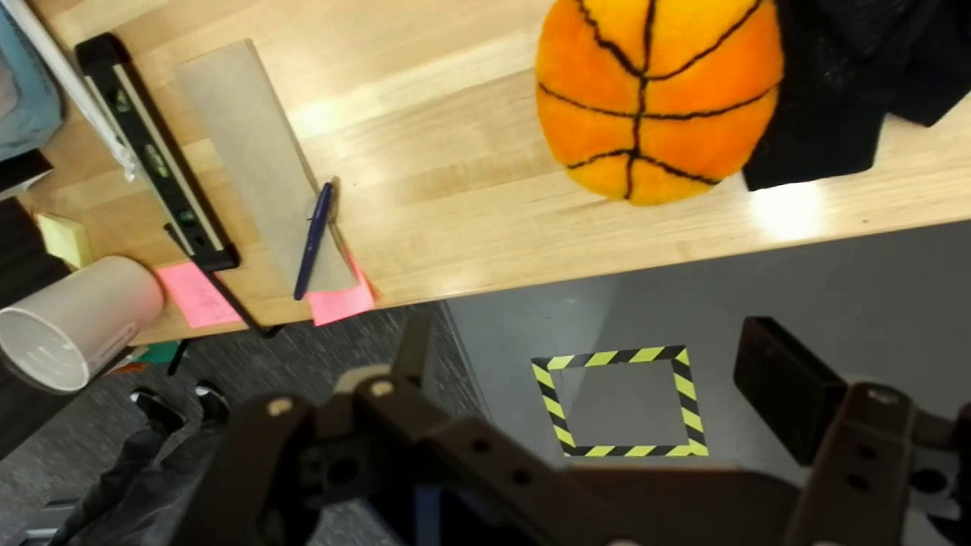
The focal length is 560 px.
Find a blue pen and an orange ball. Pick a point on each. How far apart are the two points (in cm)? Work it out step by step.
Blue pen: at (318, 222), depth: about 48.6 cm
Orange ball: at (658, 69), depth: about 26.5 cm
Gap across the image: about 23.4 cm
Depth gap = 48.6 - 26.5 = 22.1 cm
Total distance = sqrt(gap across the image^2 + depth gap^2) = sqrt(23.4^2 + 22.1^2) = 32.2 cm
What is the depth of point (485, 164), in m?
0.43
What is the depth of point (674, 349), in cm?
161.0
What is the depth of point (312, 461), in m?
0.10
